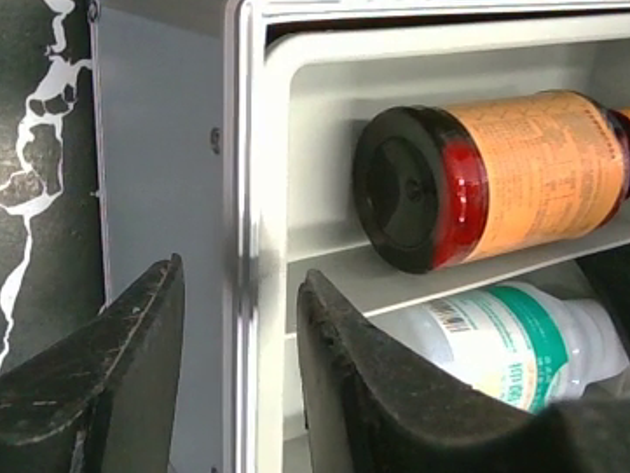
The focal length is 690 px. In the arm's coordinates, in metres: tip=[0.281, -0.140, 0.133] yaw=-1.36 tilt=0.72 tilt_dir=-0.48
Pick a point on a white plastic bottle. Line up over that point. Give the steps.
White plastic bottle: pixel (527, 348)
Going straight down, the gripper lands at: (220, 264)
Gap right in the image ≈ 0.092 m
Gap up in the image ≈ -0.042 m
Image right, in the arm's axes = (cos(yaw), sin(yaw)) = (cos(-1.36), sin(-1.36)) = (0.209, -0.978)
Image up, in the arm's axes = (-sin(yaw), cos(yaw)) = (0.978, 0.209)
Move = gap right × image right + gap up × image up = 0.092 × (0.209, -0.978) + (-0.042) × (0.978, 0.209) = (-0.022, -0.099) m
New position = tip + move = (0.281, -0.140) + (-0.022, -0.099) = (0.259, -0.239) m
Length of the move = √((-0.022)² + (-0.099)²) = 0.101 m
Lined up before moving (within 0.02 m)? 0.101 ≥ 0.02, so no
